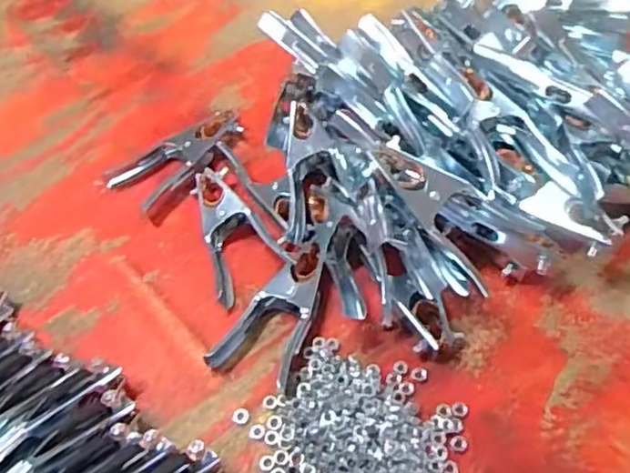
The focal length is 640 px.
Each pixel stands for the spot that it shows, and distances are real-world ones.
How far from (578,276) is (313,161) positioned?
0.290 metres

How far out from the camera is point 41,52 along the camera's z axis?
0.881 metres

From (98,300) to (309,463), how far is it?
0.885 feet

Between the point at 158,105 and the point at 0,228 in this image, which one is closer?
the point at 0,228

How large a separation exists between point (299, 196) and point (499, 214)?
0.200m

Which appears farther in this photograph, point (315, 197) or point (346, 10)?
point (346, 10)

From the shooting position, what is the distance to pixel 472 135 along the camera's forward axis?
0.615m

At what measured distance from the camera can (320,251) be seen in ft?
2.035

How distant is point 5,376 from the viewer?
53.7 centimetres

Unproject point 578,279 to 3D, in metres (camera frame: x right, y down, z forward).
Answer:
(0.256, 0.042, 0.621)

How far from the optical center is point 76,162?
76.0 cm

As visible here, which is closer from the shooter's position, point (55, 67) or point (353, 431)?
point (353, 431)

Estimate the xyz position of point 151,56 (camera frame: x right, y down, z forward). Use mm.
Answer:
(-221, -243, 866)

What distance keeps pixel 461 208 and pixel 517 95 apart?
0.141m

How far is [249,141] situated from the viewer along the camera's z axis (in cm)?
75.5

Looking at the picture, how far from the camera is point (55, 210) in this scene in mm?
710

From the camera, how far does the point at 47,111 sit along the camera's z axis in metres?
0.816

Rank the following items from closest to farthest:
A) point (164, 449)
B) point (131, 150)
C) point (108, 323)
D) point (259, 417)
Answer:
point (164, 449)
point (259, 417)
point (108, 323)
point (131, 150)

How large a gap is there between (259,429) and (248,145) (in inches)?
13.48

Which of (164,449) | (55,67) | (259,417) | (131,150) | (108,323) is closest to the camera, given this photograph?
(164,449)

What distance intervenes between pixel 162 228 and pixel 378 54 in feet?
0.965

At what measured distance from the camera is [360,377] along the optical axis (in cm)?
56.2

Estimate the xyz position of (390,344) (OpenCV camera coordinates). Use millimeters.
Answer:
(69, 99, 588)
